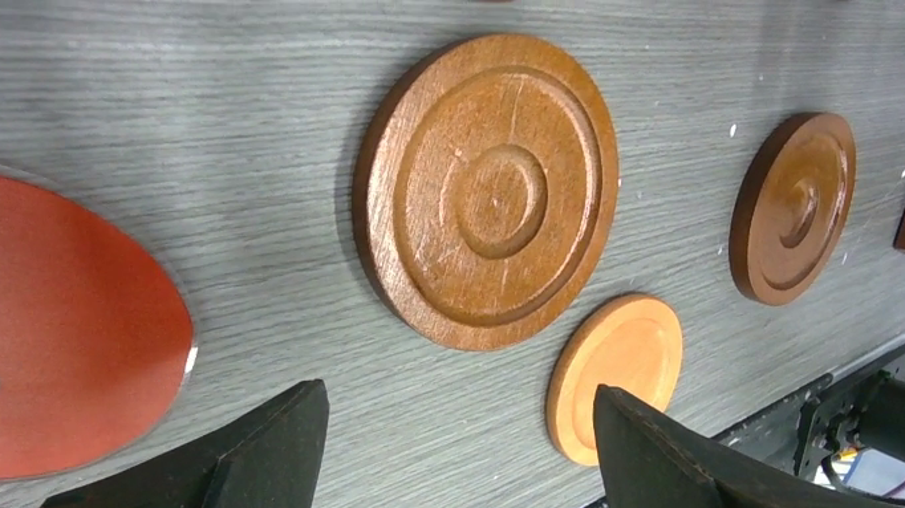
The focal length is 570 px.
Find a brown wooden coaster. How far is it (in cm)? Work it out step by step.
Pixel: (798, 185)
Endpoints: (760, 302), (823, 114)
Apparent size = sqrt((823 - 760)^2 + (302 - 114)^2) = 198 px
Real size ≈ 10.5 cm
Distance from the camera = focal length * real size / apparent size = 570 * 10.5 / 198 = 30.2 cm
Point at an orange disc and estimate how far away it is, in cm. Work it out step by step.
Pixel: (486, 171)
Endpoints: (485, 37), (485, 349)
Apparent size = 349 - 37 = 312 px
Real size ≈ 10.6 cm
Distance from the camera = focal length * real size / apparent size = 570 * 10.6 / 312 = 19.4 cm
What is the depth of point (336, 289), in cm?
18.6
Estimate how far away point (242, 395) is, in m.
0.179
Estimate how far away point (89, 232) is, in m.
0.141
